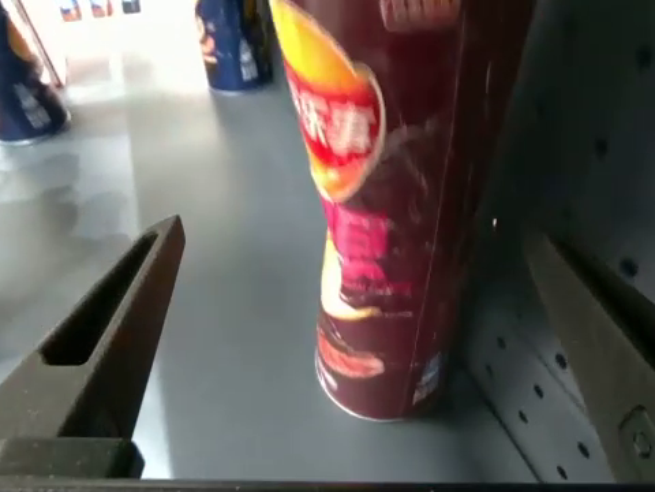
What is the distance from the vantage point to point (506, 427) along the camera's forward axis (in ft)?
0.731

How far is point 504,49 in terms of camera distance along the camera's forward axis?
10.0 cm

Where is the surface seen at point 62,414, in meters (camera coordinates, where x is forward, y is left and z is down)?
(0.068, 0.041, 0.026)

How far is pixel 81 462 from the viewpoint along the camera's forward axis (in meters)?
0.061

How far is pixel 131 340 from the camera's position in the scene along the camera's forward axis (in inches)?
3.54

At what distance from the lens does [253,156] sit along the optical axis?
1.279ft

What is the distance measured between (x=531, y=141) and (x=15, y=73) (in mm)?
416

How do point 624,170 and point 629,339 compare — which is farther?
point 624,170

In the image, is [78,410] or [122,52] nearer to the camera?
[78,410]

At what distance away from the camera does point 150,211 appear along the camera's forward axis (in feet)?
1.125

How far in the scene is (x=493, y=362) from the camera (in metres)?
0.222

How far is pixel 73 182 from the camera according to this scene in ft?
1.223

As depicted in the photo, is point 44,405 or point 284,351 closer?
point 44,405

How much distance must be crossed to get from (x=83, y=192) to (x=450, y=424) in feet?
1.067

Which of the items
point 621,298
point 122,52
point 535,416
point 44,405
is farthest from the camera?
point 122,52

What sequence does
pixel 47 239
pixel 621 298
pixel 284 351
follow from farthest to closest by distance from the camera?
pixel 47 239 > pixel 284 351 > pixel 621 298

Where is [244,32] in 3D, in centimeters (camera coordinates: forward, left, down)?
(40.4, 7.5, -19.4)

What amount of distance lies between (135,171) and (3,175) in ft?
0.384

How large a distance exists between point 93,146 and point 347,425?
0.342 metres

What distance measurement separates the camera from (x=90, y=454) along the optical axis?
0.062 metres

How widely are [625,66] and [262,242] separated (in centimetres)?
23.8

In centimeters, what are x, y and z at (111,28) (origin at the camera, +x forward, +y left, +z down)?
(61.6, 30.2, -30.4)

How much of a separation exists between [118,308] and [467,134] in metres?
0.090
